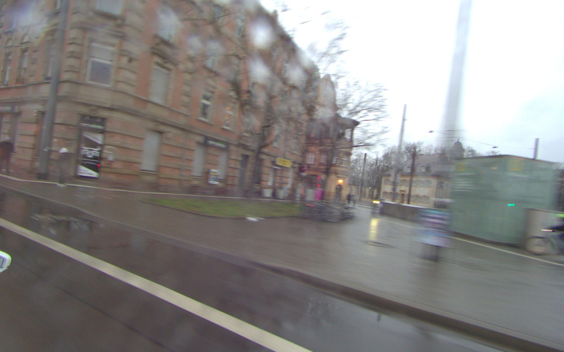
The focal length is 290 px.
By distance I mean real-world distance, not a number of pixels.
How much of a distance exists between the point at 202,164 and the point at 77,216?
13.4m

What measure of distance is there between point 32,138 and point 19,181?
195 inches

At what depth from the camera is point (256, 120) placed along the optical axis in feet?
85.9

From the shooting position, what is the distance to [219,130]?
72.4 feet

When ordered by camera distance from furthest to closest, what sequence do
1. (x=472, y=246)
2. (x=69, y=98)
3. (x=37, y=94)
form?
(x=37, y=94)
(x=69, y=98)
(x=472, y=246)

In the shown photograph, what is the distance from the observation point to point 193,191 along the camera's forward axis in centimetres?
2047

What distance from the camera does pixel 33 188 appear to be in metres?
11.1

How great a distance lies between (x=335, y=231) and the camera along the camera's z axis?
35.4 ft

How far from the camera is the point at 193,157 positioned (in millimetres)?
19904

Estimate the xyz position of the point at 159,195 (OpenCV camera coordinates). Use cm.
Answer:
(-657, 60, 1539)

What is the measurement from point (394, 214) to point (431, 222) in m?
21.3

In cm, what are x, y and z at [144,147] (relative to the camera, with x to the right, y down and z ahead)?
(-789, -196, 1644)

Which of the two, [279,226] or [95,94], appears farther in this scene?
[95,94]

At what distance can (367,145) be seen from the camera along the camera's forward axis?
27.2m

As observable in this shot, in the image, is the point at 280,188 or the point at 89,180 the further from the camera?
the point at 280,188

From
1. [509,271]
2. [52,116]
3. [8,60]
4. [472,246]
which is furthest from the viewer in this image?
[8,60]

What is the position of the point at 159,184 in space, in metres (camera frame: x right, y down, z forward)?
(-7.58, 0.01, 17.69)

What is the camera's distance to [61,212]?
8132 millimetres

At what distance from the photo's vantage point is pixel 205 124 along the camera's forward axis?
20.7 metres

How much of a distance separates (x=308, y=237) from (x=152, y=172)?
40.5 feet

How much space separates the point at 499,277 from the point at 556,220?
953 centimetres

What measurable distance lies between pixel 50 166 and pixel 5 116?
7.93 meters

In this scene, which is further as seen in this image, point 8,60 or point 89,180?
point 8,60
